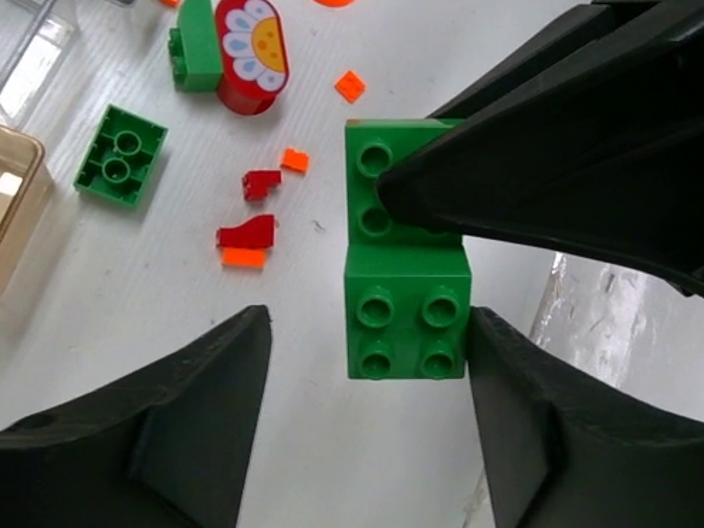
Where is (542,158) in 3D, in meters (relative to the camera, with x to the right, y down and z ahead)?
(0.045, -0.025, 0.128)

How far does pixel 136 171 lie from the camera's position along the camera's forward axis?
1.020 ft

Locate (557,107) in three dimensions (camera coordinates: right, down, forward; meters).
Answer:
(0.046, -0.035, 0.121)

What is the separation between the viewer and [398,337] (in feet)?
0.453

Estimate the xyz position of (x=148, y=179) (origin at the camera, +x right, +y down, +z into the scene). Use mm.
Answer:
(-109, -45, 304)

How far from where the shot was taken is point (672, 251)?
5.32 inches

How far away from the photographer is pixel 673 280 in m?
0.137

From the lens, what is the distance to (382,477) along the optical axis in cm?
36.4

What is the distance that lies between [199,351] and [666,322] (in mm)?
460

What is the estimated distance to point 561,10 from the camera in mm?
442

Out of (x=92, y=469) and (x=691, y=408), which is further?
(x=691, y=408)

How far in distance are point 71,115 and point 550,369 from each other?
1.000 feet

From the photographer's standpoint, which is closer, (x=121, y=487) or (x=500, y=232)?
(x=121, y=487)

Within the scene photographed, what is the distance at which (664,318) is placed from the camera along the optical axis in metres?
0.459

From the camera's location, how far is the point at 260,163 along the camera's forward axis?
1.141 feet

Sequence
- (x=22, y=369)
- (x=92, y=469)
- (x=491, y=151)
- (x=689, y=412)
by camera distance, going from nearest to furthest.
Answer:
(x=92, y=469) < (x=491, y=151) < (x=22, y=369) < (x=689, y=412)

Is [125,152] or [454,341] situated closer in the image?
[454,341]

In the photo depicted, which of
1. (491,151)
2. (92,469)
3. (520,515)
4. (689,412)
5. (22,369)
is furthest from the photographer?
(689,412)

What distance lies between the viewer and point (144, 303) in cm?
32.0

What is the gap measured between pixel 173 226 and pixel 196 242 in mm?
15

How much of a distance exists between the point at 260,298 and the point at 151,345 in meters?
0.067

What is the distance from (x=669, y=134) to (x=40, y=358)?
1.004ft
